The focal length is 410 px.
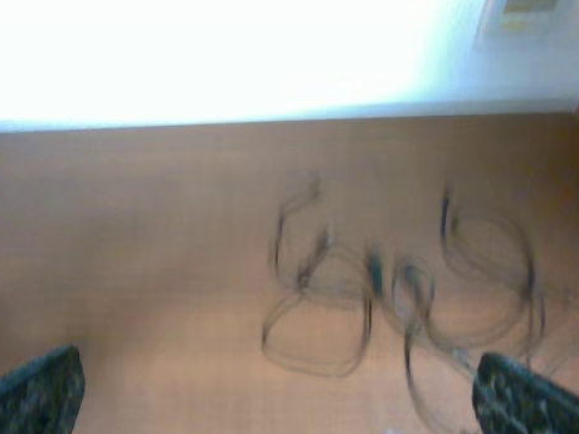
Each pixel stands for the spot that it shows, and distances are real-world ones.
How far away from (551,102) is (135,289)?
81.4 centimetres

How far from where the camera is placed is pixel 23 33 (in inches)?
25.94

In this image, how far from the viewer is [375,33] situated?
68.4cm

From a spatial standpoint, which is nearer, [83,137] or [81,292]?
[81,292]

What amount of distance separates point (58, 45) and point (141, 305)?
476mm

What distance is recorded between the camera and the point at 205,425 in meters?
0.422

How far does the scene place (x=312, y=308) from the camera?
51.1cm

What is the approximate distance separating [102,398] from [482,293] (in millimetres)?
469

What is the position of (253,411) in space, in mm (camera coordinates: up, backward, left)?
(-207, -431, 38)

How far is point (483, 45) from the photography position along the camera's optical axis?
70.2 cm

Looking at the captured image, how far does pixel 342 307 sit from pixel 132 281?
281 mm

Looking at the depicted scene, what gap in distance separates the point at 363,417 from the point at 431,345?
11.8cm

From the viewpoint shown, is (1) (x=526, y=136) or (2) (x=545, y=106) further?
(2) (x=545, y=106)

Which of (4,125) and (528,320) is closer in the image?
(528,320)

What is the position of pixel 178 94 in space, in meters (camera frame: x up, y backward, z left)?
(0.228, -0.757, 0.208)

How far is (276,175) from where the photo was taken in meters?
0.677

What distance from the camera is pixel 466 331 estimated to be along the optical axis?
0.486 metres

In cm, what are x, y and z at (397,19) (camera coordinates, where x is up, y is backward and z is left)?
(32.2, -66.7, -17.5)

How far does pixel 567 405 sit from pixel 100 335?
519 millimetres

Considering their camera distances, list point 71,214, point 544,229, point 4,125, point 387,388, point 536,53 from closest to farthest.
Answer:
point 387,388
point 544,229
point 71,214
point 536,53
point 4,125

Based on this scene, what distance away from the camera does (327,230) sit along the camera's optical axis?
0.594 meters

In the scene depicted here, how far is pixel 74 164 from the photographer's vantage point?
0.710 m

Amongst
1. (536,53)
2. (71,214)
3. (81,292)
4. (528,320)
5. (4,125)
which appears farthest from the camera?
(4,125)
